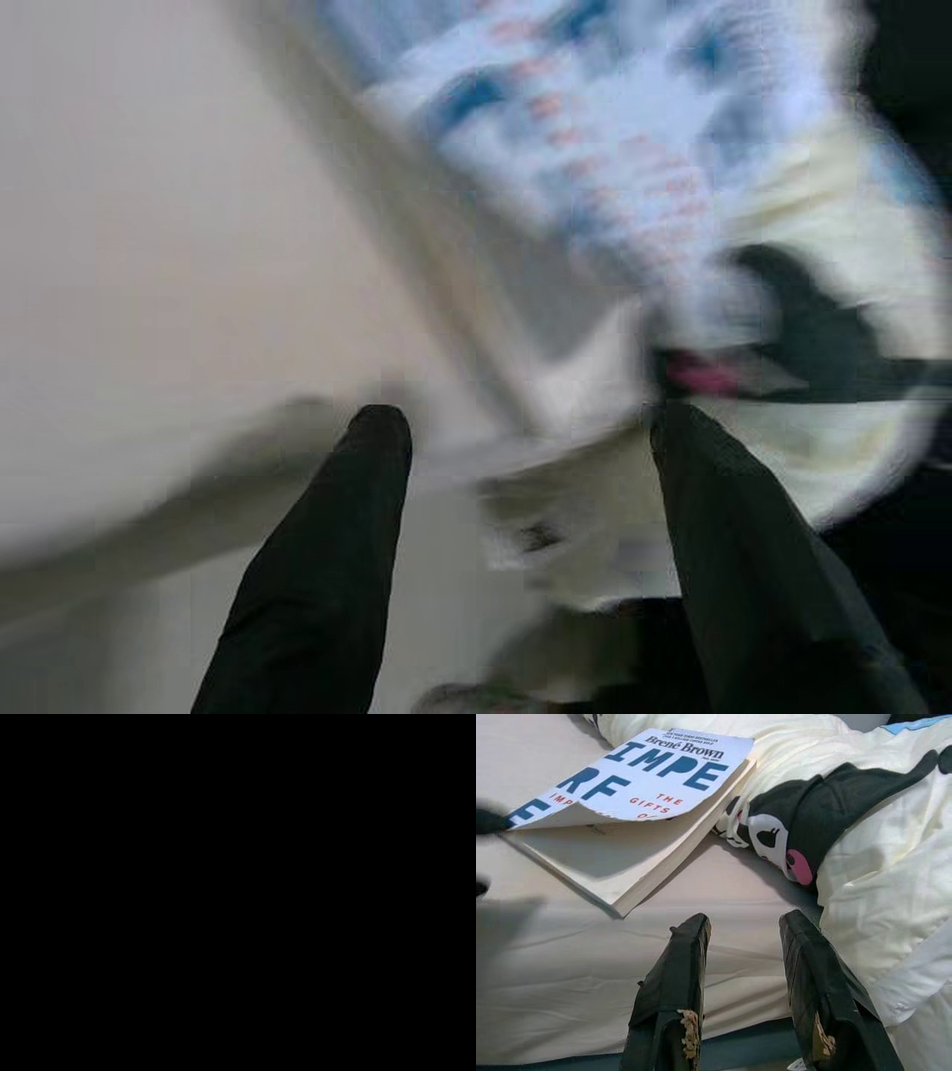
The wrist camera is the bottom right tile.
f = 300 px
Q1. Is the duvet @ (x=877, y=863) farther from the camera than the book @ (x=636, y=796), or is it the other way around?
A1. book

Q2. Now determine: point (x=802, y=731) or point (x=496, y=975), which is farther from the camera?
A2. point (x=802, y=731)

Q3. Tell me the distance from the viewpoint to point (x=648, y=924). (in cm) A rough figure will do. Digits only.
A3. 24

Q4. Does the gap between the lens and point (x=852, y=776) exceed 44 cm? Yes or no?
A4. No.

